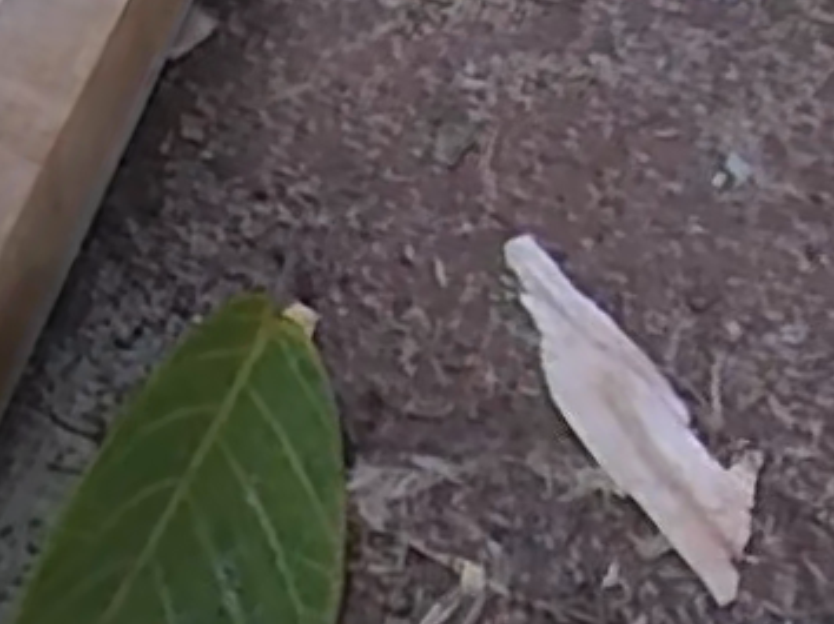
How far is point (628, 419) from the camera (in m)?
0.454
